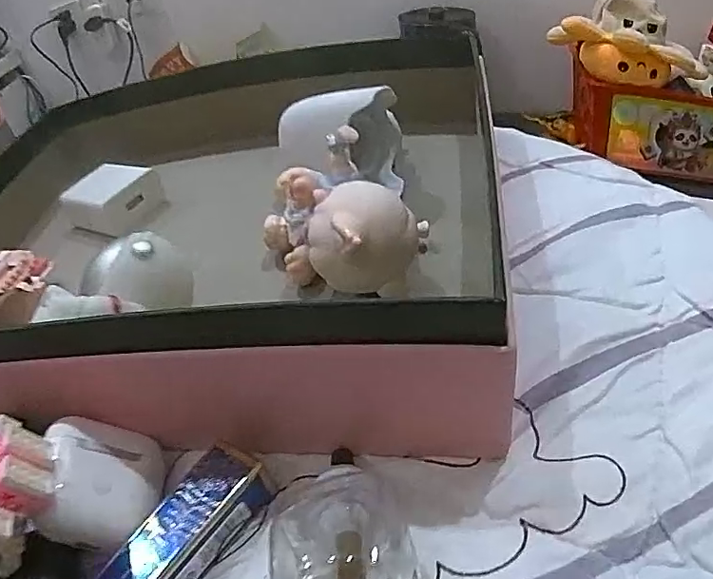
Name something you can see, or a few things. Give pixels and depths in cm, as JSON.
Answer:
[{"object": "white case", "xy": [102, 484], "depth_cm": 15.8}, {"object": "silver dome", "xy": [140, 270], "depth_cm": 19.6}, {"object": "doll", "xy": [354, 232], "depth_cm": 19.0}, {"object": "blue bar", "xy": [192, 536], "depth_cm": 14.8}, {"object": "orange toy box", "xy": [677, 118], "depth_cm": 80.9}]

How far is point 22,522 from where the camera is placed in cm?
13.8

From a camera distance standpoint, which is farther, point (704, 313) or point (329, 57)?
point (329, 57)

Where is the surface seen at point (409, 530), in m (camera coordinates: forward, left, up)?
(0.151, -0.015, -0.066)

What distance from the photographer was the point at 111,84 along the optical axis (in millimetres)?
1177

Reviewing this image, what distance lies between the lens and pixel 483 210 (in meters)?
0.26

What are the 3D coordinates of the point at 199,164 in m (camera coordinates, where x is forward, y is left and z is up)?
(0.354, 0.096, 0.082)

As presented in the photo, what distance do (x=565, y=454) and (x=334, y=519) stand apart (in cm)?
7.3

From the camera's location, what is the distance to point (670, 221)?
0.25 metres

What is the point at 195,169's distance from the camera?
1.147 feet

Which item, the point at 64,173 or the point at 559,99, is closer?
the point at 64,173

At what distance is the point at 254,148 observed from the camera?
0.36 meters

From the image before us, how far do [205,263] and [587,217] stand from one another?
17.4 cm

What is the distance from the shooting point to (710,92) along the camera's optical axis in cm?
81.9

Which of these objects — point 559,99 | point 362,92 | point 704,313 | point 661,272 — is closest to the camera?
point 704,313

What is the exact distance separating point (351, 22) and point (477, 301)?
1.06 metres

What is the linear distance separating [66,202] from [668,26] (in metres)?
1.08

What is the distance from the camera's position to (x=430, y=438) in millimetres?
166
